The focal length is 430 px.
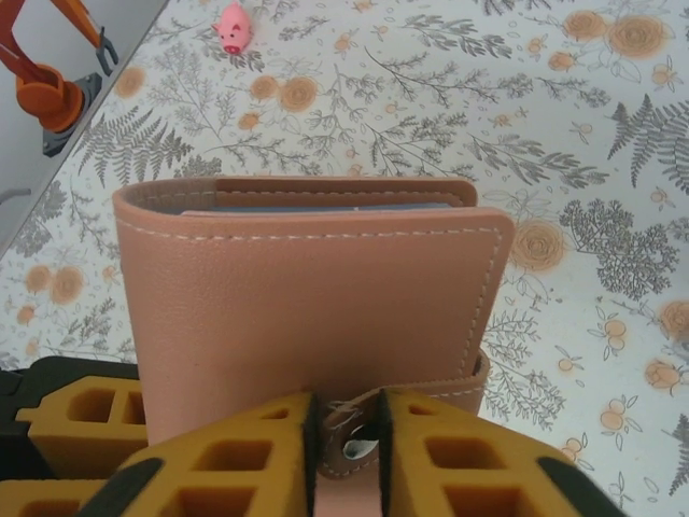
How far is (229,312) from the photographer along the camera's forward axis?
0.077m

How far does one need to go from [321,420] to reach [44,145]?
1.985 feet

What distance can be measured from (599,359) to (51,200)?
0.552 meters

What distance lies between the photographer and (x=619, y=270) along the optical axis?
0.301 metres

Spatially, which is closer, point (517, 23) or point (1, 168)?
point (517, 23)

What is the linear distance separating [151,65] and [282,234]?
511 mm

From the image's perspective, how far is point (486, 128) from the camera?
1.164 feet

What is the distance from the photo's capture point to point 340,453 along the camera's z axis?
95 millimetres

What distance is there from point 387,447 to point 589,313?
27.9cm

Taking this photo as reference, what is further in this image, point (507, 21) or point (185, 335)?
point (507, 21)

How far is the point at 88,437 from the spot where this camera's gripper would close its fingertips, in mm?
65

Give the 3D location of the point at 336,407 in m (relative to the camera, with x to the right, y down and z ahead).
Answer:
(-0.002, 0.032, 0.090)

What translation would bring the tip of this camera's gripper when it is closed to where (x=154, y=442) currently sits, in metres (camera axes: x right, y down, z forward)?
(-0.045, 0.008, 0.003)

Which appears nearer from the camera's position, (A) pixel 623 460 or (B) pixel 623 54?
(A) pixel 623 460

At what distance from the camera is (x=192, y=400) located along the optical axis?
86 millimetres

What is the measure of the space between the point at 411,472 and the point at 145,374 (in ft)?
0.195

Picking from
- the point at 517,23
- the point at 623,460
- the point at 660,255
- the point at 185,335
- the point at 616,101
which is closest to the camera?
the point at 185,335

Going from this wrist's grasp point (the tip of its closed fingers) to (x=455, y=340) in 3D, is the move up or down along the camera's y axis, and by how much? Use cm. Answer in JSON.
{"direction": "up", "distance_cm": 1.7}

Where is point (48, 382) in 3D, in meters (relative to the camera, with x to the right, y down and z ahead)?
(-0.079, 0.033, 0.112)

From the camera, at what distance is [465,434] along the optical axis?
0.233ft

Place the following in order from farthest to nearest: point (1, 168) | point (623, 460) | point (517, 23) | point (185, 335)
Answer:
point (1, 168), point (517, 23), point (623, 460), point (185, 335)

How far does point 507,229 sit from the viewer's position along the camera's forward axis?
2.99 inches

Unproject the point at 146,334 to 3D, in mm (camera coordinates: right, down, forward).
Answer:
(-39, 15, 82)

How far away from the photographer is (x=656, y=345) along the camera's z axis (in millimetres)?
283

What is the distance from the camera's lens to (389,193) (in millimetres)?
96

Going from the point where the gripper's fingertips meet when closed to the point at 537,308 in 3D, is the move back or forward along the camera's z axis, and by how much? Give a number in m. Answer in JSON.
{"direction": "forward", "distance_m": 0.216}

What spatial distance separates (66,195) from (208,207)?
47.2 centimetres
